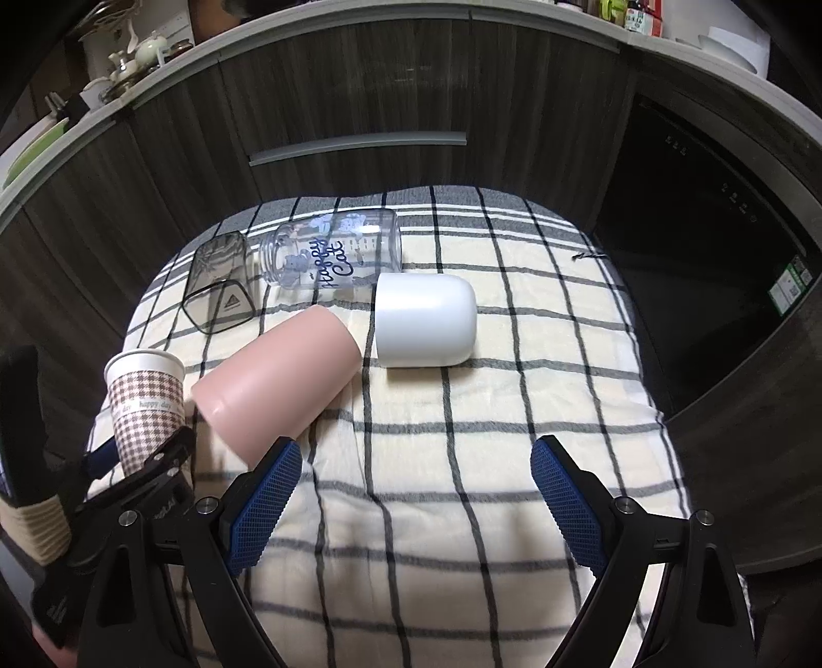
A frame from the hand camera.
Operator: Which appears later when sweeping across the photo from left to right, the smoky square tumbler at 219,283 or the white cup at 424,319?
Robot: The white cup.
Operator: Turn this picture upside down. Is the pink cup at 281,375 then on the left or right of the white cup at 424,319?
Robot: Right.
